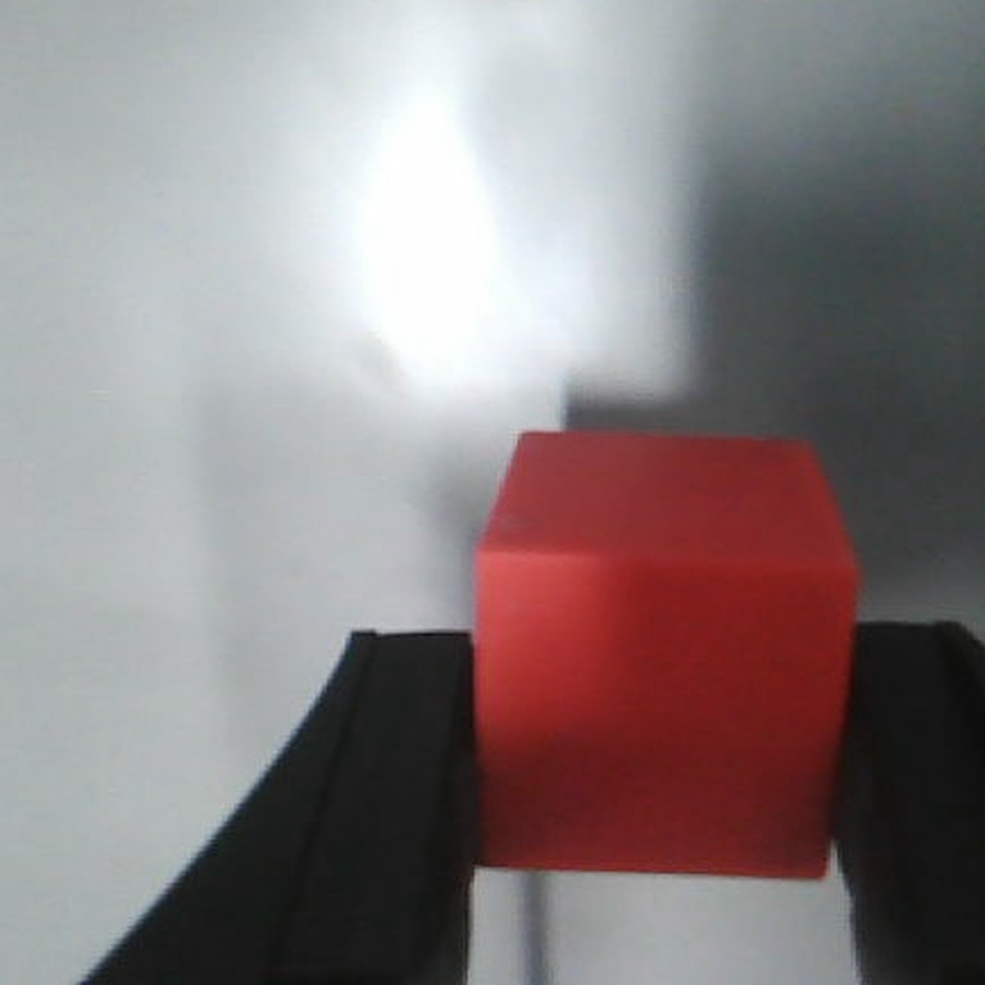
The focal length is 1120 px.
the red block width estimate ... 3.3 centimeters
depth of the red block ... 9.8 centimeters
